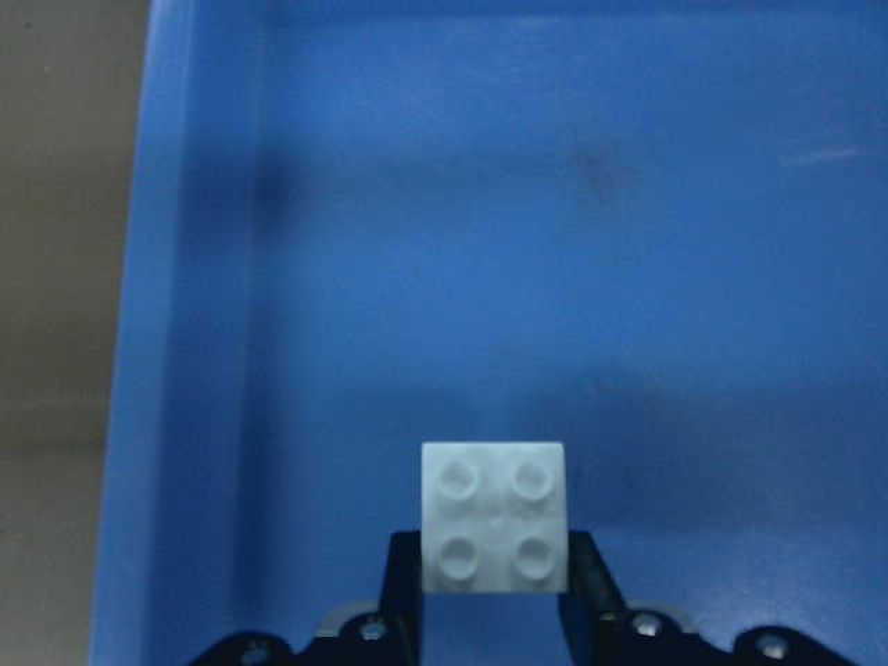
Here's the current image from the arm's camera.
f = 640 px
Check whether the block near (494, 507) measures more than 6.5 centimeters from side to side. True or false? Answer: false
